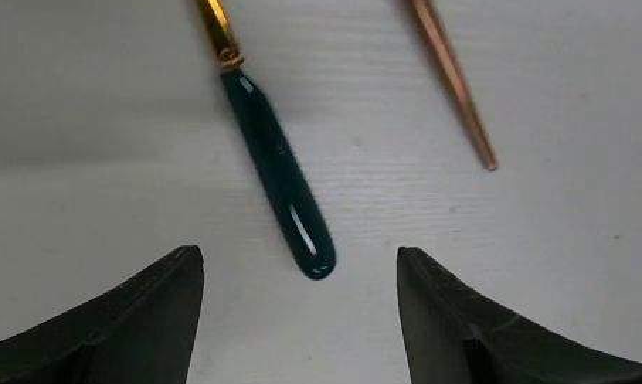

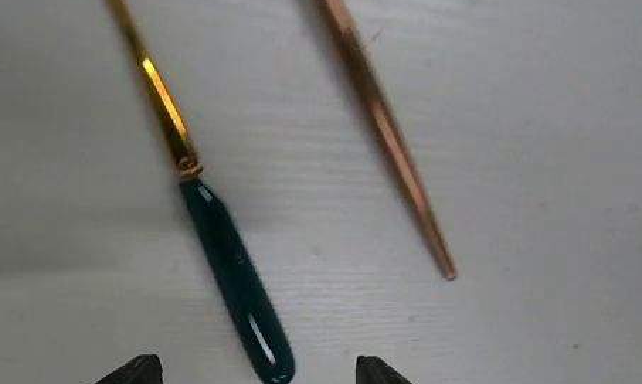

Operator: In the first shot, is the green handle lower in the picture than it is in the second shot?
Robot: no
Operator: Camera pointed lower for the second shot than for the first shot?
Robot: no
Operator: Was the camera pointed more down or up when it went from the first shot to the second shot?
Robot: up
